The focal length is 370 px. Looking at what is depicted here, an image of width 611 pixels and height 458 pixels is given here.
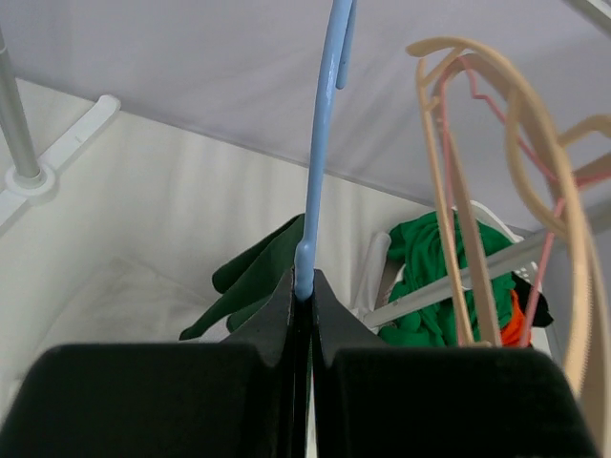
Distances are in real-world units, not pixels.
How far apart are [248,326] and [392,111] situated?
23.19 inches

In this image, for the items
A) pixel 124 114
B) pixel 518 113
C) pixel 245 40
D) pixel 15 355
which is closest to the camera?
pixel 518 113

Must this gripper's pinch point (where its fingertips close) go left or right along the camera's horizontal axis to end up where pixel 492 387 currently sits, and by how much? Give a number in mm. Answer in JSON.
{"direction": "right", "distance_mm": 18}

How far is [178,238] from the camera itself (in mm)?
568

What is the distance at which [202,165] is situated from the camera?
640mm

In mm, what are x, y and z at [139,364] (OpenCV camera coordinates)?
(-15, 12, 33)

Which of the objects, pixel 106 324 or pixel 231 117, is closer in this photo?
pixel 106 324

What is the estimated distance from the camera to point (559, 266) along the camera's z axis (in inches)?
36.30

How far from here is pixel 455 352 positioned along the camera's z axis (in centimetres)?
3.4

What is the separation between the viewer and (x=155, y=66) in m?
0.56

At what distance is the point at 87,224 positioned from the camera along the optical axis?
1.716 feet

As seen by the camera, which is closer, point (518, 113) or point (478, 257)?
point (518, 113)

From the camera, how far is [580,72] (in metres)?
0.53

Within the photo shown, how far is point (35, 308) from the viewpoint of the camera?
45.7 centimetres

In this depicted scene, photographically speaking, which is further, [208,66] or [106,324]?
[208,66]

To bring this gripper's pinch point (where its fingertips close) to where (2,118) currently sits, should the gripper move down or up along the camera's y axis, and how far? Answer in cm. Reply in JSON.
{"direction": "up", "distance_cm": 13.1}

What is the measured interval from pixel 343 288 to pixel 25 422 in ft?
2.06

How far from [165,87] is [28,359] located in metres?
0.42

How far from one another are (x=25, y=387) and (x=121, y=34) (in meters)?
0.61

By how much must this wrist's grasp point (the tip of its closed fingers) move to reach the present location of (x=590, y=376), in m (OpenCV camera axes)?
(0.176, 0.072, 0.079)

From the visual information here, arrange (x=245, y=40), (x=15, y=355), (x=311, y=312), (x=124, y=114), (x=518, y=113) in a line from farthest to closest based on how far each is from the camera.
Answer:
(x=124, y=114), (x=245, y=40), (x=15, y=355), (x=518, y=113), (x=311, y=312)

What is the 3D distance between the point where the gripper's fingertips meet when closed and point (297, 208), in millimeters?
535

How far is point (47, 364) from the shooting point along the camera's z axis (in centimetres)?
3.4

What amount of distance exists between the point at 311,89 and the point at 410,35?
0.16m

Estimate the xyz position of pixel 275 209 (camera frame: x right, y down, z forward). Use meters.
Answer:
(-0.059, -0.040, 0.662)

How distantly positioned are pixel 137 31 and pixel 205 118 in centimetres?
16.8

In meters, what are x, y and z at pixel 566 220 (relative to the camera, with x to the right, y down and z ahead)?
(0.168, -0.007, 0.241)
